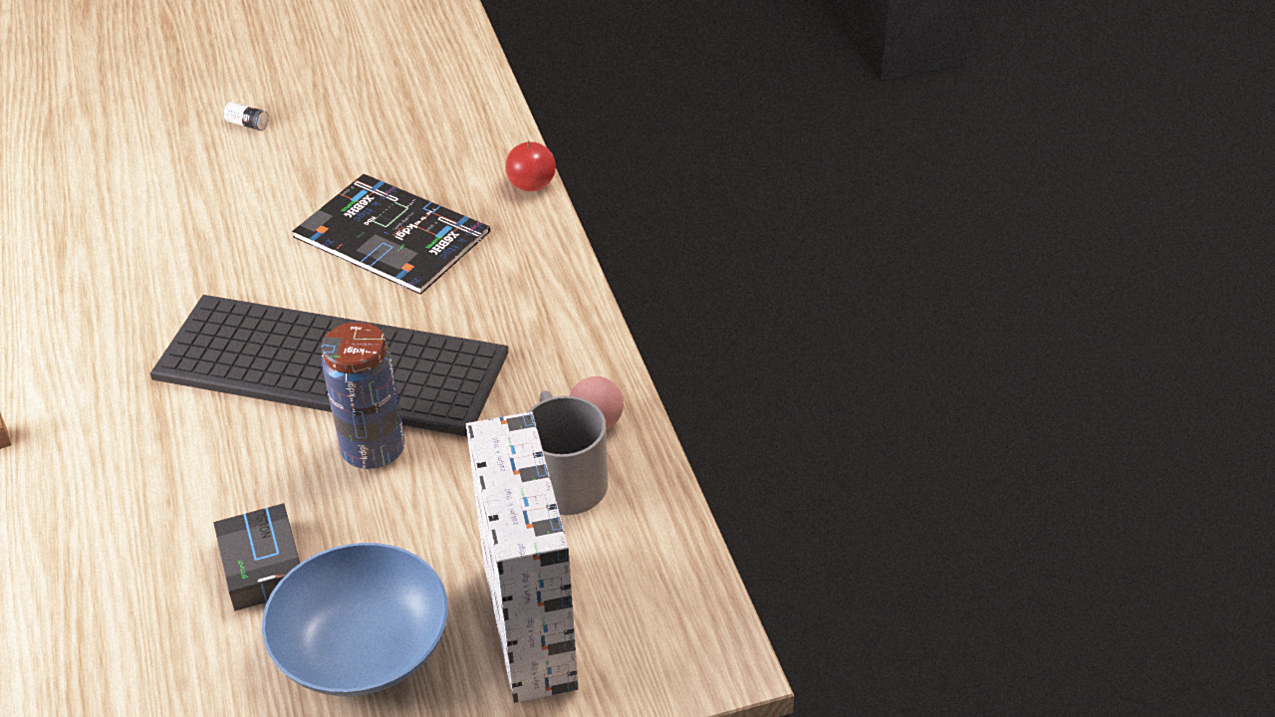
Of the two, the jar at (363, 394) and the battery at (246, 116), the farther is the battery.
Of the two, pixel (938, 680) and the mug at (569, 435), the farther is pixel (938, 680).
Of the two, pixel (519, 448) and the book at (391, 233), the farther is the book at (391, 233).
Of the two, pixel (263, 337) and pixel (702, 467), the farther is pixel (702, 467).
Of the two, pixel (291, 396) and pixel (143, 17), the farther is pixel (143, 17).
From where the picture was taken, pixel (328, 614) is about 1.50 m away.
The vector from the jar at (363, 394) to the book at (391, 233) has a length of 0.38 m.
